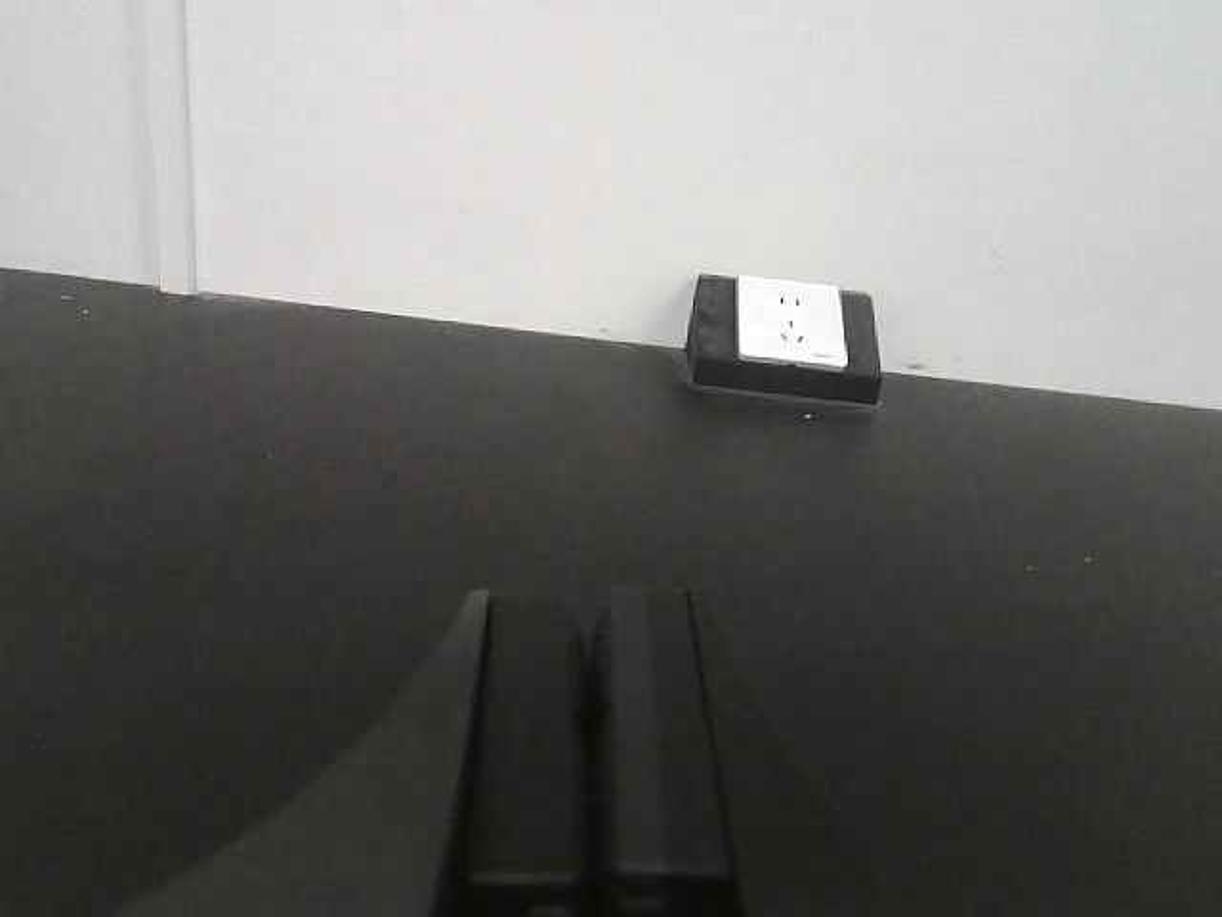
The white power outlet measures 8.7 cm across.
